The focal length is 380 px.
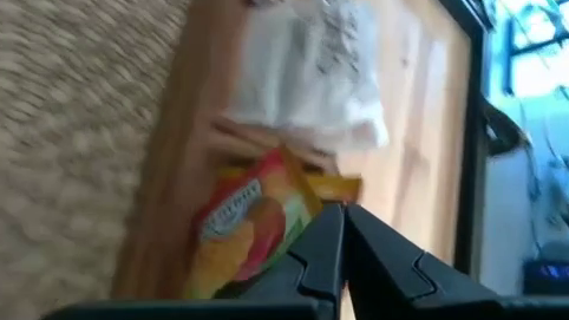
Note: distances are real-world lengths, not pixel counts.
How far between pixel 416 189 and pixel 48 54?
0.28 m

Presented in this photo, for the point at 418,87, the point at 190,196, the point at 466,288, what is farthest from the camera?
the point at 418,87

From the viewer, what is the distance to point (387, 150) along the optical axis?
0.32m

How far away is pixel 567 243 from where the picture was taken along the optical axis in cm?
261.1

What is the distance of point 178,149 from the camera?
0.524 ft

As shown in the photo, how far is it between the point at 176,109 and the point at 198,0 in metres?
0.07

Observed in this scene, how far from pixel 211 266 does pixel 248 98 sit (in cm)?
7.9

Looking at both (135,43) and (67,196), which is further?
(135,43)

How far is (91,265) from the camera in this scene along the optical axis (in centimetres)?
17.0

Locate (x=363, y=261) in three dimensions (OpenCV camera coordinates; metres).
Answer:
(0.017, 0.021, 0.080)

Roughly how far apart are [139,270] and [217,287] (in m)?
0.03

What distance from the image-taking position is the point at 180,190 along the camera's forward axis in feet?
0.48

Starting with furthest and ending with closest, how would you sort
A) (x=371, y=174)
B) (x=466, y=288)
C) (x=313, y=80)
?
1. (x=371, y=174)
2. (x=313, y=80)
3. (x=466, y=288)

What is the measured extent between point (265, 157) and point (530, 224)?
297.3 centimetres

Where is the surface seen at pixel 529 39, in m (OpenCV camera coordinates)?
(2.088, -1.027, 3.073)

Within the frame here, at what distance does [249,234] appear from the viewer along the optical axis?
0.14 metres

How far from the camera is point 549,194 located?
281.2 cm

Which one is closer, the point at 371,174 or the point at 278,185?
the point at 278,185

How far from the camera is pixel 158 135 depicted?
0.19m

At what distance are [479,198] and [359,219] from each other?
0.34 meters

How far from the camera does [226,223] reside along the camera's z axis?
0.480ft

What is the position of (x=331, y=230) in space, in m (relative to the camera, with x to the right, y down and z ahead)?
(0.011, 0.016, 0.085)

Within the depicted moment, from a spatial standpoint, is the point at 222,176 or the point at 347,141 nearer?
the point at 222,176
